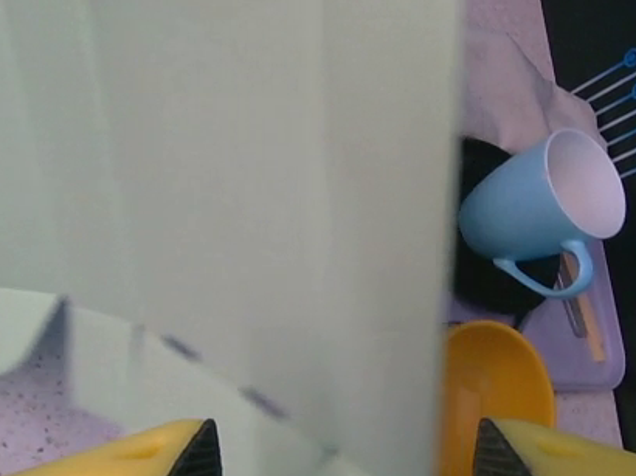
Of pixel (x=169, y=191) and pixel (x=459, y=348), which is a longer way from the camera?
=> pixel (x=459, y=348)
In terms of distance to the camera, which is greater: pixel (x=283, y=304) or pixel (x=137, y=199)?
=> pixel (x=137, y=199)
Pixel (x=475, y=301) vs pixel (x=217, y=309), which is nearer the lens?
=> pixel (x=217, y=309)
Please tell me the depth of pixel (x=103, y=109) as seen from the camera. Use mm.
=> 193
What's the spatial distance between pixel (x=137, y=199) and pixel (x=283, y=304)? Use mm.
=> 66
